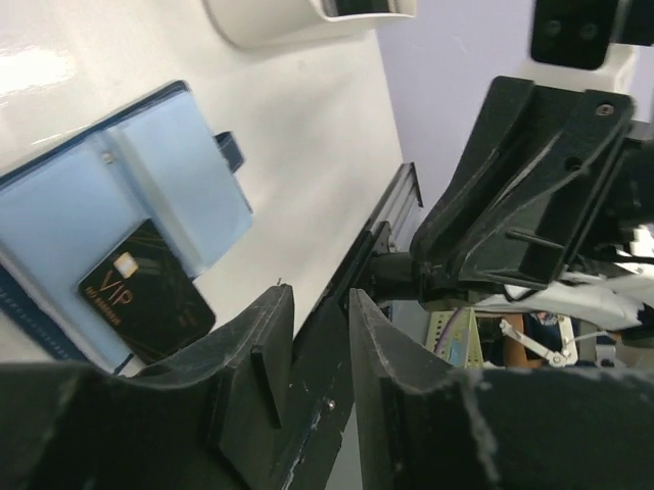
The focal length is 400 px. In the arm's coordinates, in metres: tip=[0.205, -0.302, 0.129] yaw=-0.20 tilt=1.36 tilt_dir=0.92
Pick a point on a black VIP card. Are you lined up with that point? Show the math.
Black VIP card: at (139, 288)
Where the gripper would land if lowered vertically: (114, 297)
Offset right in the picture ≈ 0.014 m
Offset up in the picture ≈ 0.006 m
Picture right, in the arm's axes = (cos(yaw), sin(yaw)) = (cos(-0.20), sin(-0.20)) = (0.980, -0.199)
Picture up, in the arm's axes = (-sin(yaw), cos(yaw)) = (0.199, 0.980)
Move = offset right × picture right + offset up × picture up = 0.014 × (0.980, -0.199) + 0.006 × (0.199, 0.980) = (0.015, 0.003) m
Target = tip + move = (0.205, -0.302) + (0.015, 0.003) = (0.220, -0.299) m
Distance to move = √(0.015² + 0.003²) = 0.015 m
Lined up (within 0.02 m)? 0.015 < 0.02, so yes
